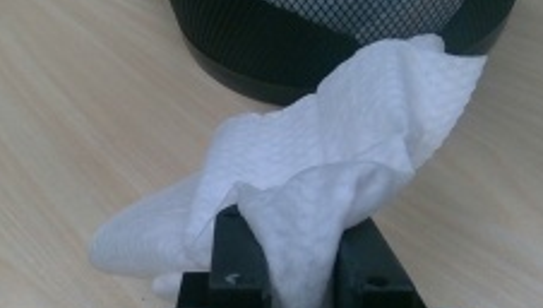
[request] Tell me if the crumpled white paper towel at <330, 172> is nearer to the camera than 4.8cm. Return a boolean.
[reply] false
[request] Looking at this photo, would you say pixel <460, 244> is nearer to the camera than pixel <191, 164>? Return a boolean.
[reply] true
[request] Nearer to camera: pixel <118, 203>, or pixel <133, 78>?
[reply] pixel <118, 203>
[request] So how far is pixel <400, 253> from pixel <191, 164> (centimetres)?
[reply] 10.2
